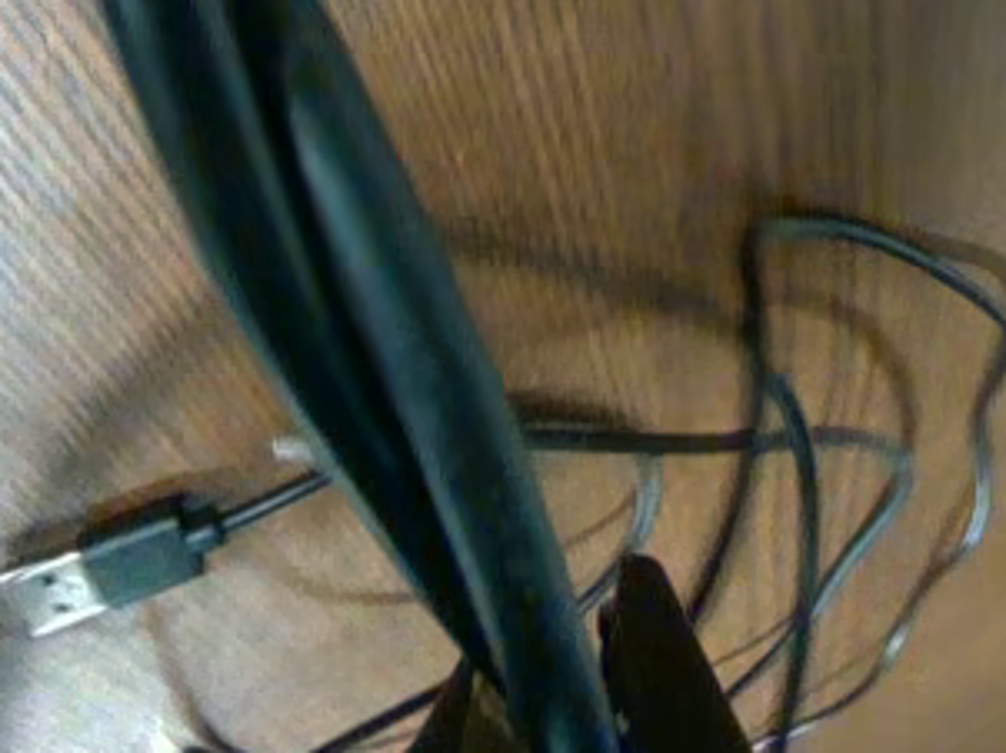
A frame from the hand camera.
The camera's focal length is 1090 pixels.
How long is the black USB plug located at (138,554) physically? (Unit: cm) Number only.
4.0
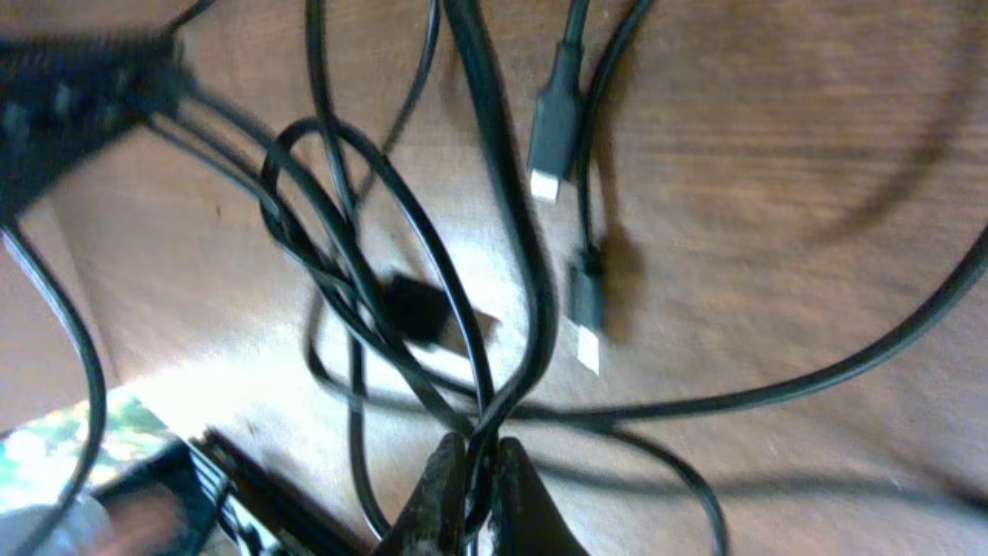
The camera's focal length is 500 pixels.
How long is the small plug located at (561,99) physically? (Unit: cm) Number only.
4.3
